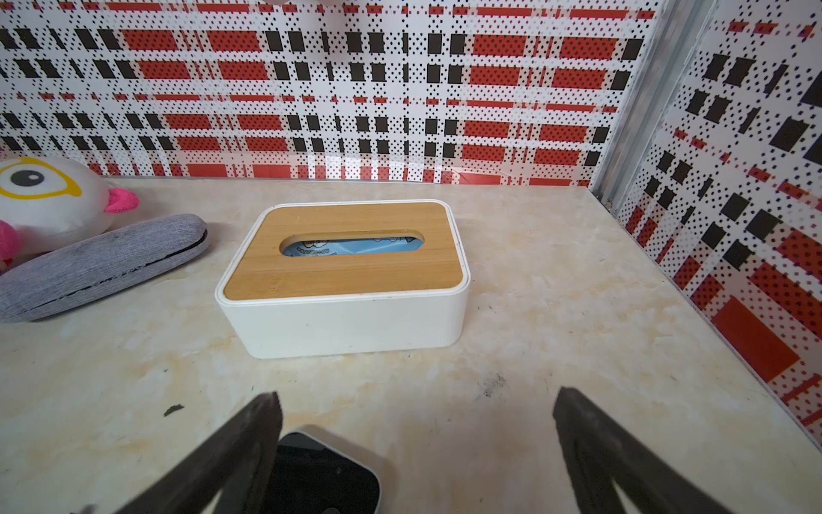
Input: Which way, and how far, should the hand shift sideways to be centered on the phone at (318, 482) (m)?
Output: left by 0.055 m
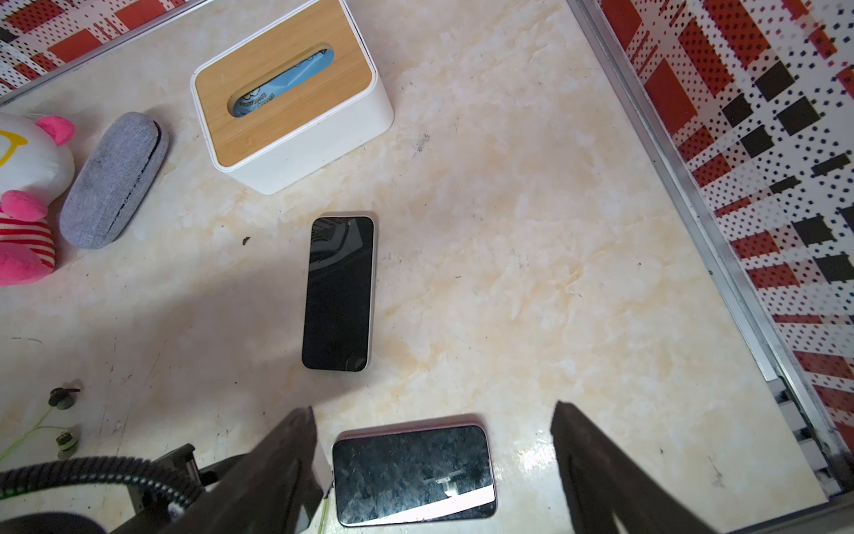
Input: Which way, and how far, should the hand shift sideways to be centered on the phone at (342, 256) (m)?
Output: left by 0.095 m
